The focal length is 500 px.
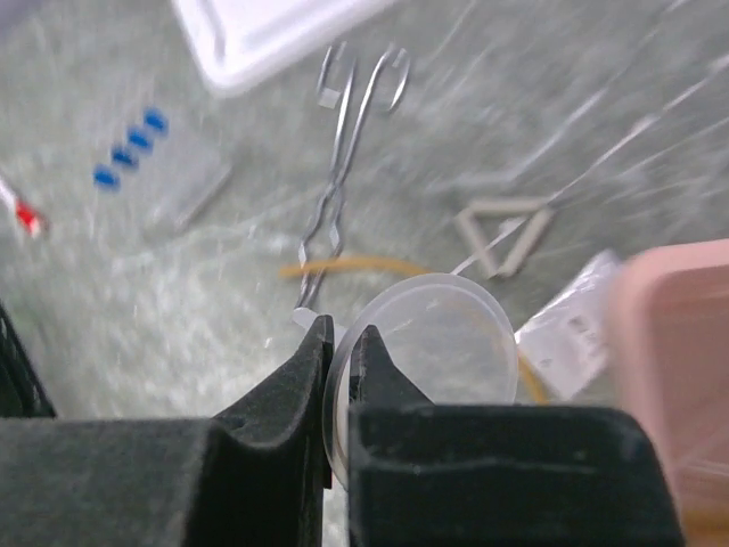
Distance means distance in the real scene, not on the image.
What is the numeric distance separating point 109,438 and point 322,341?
0.089m

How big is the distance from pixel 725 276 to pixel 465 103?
238 millimetres

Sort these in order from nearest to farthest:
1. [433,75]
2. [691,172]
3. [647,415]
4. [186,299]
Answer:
[647,415], [691,172], [433,75], [186,299]

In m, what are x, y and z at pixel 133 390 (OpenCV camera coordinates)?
(-0.203, 0.102, 0.435)

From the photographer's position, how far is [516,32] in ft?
1.293

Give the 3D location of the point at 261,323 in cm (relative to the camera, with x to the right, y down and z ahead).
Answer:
(-8.6, 4.1, 41.4)

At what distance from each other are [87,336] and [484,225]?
0.368 metres

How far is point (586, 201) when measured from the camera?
1.194ft

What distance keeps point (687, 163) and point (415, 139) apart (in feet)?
0.660

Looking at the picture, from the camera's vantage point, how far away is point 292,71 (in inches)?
17.28

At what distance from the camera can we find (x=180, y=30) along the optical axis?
475 mm

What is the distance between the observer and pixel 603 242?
1.172ft

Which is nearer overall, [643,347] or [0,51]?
[643,347]

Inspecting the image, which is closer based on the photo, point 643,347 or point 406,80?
point 643,347

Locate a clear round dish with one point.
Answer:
(442, 343)

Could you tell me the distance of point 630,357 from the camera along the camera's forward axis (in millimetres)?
214

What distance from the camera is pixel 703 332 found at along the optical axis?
1.083ft

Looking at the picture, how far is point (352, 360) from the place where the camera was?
111mm
